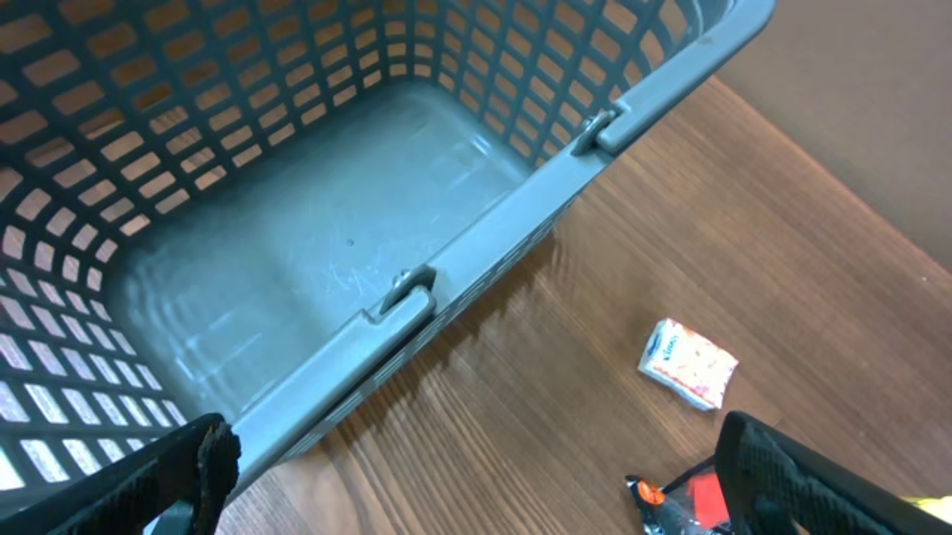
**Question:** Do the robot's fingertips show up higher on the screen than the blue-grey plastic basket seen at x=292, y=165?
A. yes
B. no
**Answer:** B

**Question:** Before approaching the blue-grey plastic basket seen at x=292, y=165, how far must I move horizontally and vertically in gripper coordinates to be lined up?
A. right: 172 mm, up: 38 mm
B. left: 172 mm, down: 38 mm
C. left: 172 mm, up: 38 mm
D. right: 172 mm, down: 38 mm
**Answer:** B

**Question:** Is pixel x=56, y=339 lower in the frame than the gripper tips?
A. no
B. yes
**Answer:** A

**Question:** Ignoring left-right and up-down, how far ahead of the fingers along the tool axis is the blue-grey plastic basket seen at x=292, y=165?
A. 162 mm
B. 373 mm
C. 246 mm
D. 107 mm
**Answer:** B

